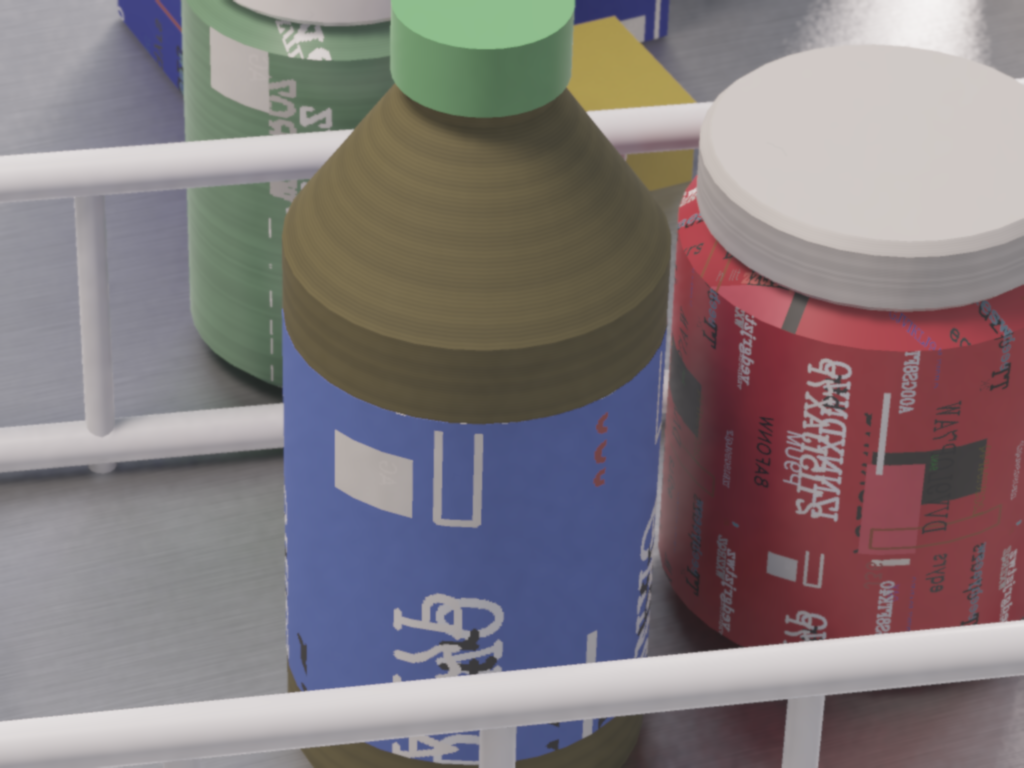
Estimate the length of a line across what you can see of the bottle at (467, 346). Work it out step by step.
Physical size ≈ 6.5 cm
Edges: (283, 346), (665, 346)
Apparent size = 665 - 283 = 382 px
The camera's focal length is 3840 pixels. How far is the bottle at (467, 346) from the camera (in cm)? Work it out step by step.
Depth = focal length * physical size / apparent size = 3840 * 6.5 / 382 = 65.3 cm
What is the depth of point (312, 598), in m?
0.679
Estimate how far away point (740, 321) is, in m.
0.684
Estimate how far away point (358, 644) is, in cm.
67.4
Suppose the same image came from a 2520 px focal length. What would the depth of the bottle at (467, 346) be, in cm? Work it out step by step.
Depth = focal length * physical size / apparent size = 2520 * 6.5 / 382 = 42.9 cm
